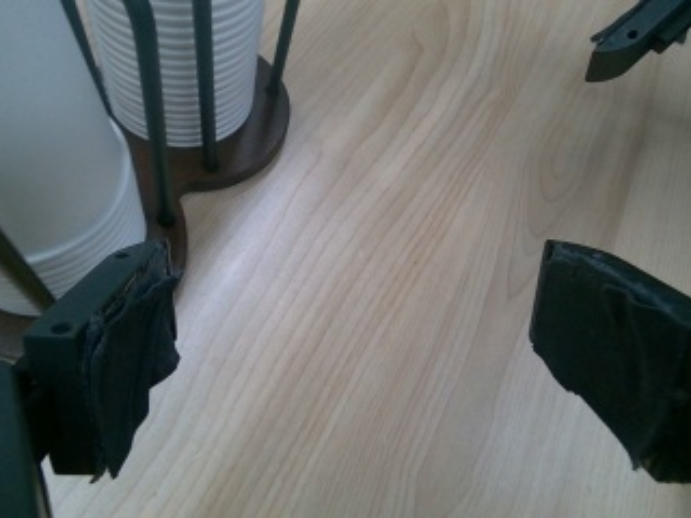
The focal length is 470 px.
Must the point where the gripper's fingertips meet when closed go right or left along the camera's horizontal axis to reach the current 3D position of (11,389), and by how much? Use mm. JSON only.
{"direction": "left", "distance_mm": 44}

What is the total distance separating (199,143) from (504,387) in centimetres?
19.2

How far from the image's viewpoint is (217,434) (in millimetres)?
188

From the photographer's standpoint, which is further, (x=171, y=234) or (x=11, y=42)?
(x=171, y=234)

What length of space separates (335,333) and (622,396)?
15.3 centimetres

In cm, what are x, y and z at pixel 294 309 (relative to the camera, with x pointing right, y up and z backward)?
(-2.5, -2.4, -22.2)

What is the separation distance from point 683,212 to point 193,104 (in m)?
0.311

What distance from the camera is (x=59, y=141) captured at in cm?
12.2

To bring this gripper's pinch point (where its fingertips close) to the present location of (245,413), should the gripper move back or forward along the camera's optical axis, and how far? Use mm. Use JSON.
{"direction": "forward", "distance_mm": 81}

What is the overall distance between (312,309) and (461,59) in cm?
22.2

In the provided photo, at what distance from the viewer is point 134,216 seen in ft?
0.595

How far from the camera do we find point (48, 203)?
0.427 feet

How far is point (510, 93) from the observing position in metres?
0.332

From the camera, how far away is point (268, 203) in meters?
0.244

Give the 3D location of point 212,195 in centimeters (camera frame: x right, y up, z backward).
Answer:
(-6.9, 3.3, -23.7)

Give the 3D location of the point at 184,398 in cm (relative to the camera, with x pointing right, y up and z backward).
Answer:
(-6.8, -5.8, -19.1)

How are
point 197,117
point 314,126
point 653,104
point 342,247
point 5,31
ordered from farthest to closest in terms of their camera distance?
point 653,104 > point 314,126 > point 342,247 > point 197,117 > point 5,31

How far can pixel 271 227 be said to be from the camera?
23.8 cm

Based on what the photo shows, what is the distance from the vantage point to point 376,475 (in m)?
0.198

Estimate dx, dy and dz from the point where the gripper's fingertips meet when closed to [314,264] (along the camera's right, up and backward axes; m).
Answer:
(-0.016, 0.005, -0.121)

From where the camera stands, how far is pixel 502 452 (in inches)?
8.55

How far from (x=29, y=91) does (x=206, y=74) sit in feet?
0.262

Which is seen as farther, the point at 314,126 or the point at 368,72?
the point at 368,72

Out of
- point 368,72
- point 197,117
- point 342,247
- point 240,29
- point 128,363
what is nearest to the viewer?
point 128,363

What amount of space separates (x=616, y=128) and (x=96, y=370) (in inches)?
14.70

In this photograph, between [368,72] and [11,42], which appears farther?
[368,72]

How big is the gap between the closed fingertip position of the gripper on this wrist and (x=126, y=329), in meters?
0.054
